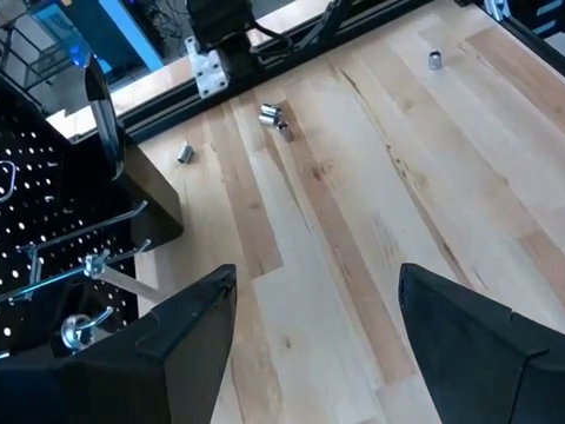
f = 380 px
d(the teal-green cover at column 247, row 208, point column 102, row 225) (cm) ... not in view
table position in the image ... column 381, row 201
